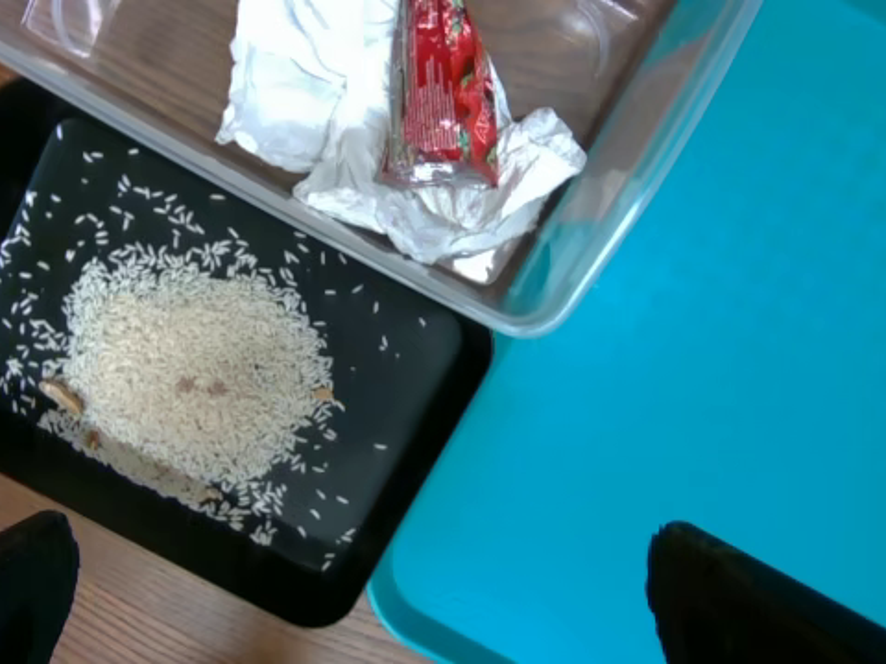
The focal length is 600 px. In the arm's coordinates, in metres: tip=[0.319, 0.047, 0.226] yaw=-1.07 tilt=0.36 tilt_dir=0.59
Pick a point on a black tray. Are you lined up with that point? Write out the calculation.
Black tray: at (303, 592)
Spot straight below the gripper: (377, 356)
Error right in the image ≈ -0.039 m
Error up in the image ≈ -0.130 m
Image right, in the arm's axes = (cos(yaw), sin(yaw)) = (cos(-1.07), sin(-1.07)) = (0.480, -0.877)
Image up, in the arm's axes = (-sin(yaw), cos(yaw)) = (0.877, 0.480)
Move = error right × image right + error up × image up = -0.039 × (0.480, -0.877) + (-0.130) × (0.877, 0.480) = (-0.133, -0.028) m
Target = tip + move = (0.319, 0.047) + (-0.133, -0.028) = (0.186, 0.019) m
Distance to move = √((-0.133)² + (-0.028)²) = 0.136 m
Lined up (within 0.02 m)? 0.136 ≥ 0.02, so no
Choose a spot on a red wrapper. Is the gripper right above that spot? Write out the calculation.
Red wrapper: at (443, 131)
Spot straight below the gripper: (377, 356)
Error right in the image ≈ 0.028 m
Error up in the image ≈ 0.107 m
Image right, in the arm's axes = (cos(yaw), sin(yaw)) = (cos(-1.07), sin(-1.07)) = (0.480, -0.877)
Image up, in the arm's axes = (-sin(yaw), cos(yaw)) = (0.877, 0.480)
Move = error right × image right + error up × image up = 0.028 × (0.480, -0.877) + 0.107 × (0.877, 0.480) = (0.107, 0.027) m
Target = tip + move = (0.319, 0.047) + (0.107, 0.027) = (0.426, 0.074) m
Distance to move = √(0.107² + 0.027²) = 0.110 m
Lined up (within 0.02 m)? 0.110 ≥ 0.02, so no
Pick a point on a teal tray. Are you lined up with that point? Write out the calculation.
Teal tray: at (730, 403)
Spot straight below the gripper: (377, 356)
Error right in the image ≈ 0.188 m
Error up in the image ≈ -0.022 m
Image right, in the arm's axes = (cos(yaw), sin(yaw)) = (cos(-1.07), sin(-1.07)) = (0.480, -0.877)
Image up, in the arm's axes = (-sin(yaw), cos(yaw)) = (0.877, 0.480)
Move = error right × image right + error up × image up = 0.188 × (0.480, -0.877) + (-0.022) × (0.877, 0.480) = (0.071, -0.175) m
Target = tip + move = (0.319, 0.047) + (0.071, -0.175) = (0.390, -0.128) m
Distance to move = √(0.071² + (-0.175)²) = 0.189 m
Lined up (within 0.02 m)? 0.189 ≥ 0.02, so no
